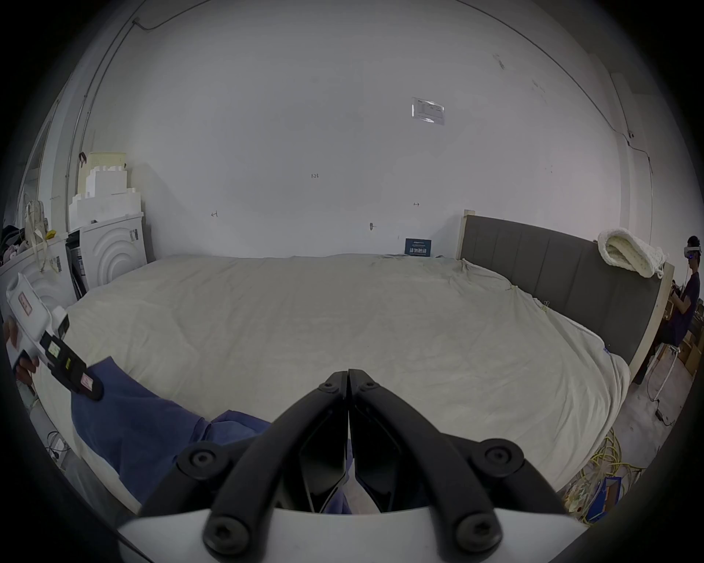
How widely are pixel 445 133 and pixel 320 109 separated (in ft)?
2.58

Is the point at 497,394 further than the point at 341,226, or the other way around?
the point at 341,226

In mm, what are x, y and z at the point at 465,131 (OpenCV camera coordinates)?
(758, -1004, 1016)

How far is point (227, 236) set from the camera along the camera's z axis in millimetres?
1146

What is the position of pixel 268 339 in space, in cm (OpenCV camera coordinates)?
(-18.7, 12.9, 43.4)

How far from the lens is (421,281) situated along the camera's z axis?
808mm

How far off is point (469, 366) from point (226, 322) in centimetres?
58.9

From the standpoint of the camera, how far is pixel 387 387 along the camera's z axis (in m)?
0.33

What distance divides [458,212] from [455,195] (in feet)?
0.38

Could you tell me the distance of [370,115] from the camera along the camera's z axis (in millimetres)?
968

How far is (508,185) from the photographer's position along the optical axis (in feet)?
3.79

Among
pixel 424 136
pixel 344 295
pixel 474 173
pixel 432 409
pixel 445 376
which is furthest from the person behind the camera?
pixel 474 173

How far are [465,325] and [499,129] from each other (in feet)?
5.04

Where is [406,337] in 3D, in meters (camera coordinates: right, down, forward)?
(0.127, 0.131, 0.470)

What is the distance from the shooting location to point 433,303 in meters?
0.63

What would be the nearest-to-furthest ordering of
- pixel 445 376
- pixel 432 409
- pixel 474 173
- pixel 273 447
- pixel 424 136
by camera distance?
pixel 273 447 → pixel 432 409 → pixel 445 376 → pixel 424 136 → pixel 474 173

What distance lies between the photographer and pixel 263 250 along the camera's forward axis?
1197mm

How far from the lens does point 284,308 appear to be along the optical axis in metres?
0.57

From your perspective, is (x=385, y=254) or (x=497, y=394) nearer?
(x=497, y=394)

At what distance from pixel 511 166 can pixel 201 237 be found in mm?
2267

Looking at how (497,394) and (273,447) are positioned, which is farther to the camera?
(497,394)

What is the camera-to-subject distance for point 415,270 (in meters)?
0.94

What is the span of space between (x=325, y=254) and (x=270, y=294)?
63.5cm
